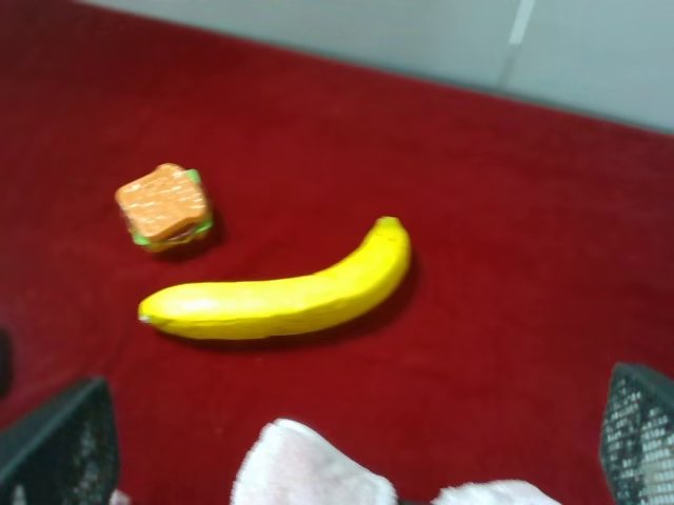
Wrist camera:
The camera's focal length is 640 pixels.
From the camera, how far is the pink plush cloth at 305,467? 31.5 cm
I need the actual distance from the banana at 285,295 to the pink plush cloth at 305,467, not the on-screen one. 12.2 cm
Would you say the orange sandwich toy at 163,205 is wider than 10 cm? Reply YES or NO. NO
